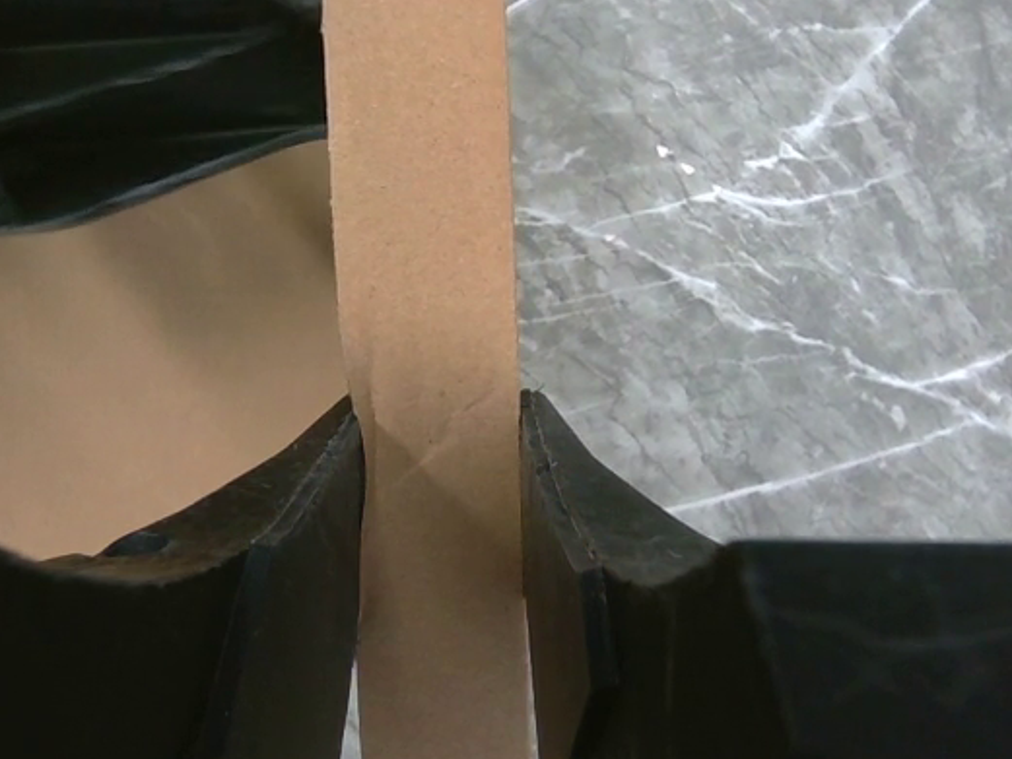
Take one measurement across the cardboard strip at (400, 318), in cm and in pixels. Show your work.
Actual span: about 2.8 cm
Opposite edges: (340, 321), (512, 314)
Span in pixels = sqrt((512 - 340)^2 + (321 - 314)^2) = 172 px
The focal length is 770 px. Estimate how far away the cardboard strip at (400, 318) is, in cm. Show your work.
Distance from the camera = focal length * actual span / span in pixels = 770 * 2.8 / 172 = 12.5 cm
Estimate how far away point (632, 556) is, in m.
0.072
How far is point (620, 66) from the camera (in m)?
0.263
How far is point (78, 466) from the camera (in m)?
0.244
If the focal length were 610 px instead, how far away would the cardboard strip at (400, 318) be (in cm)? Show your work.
Distance from the camera = focal length * actual span / span in pixels = 610 * 2.8 / 172 = 9.9 cm
